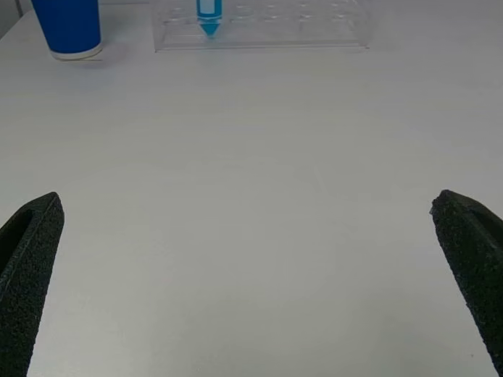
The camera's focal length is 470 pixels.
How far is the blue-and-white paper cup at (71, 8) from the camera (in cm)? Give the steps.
True size ≈ 6.6 cm
Edges: (35, 11), (98, 7)
Size in the image = √((98 - 35)² + (11 - 7)²) = 63 px
Depth = focal length · true size / size in the image = 470 · 6.6 / 63 = 49.2 cm
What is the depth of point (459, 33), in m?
0.56
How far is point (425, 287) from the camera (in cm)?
26.9
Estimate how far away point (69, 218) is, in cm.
32.7
